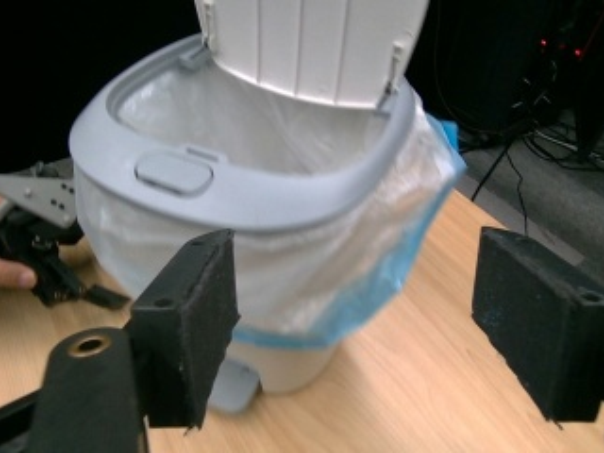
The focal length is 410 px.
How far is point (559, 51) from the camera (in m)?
1.736
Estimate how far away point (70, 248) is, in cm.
48.0
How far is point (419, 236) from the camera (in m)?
0.260
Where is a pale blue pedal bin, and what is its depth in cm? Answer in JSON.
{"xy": [253, 189], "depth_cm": 19.8}
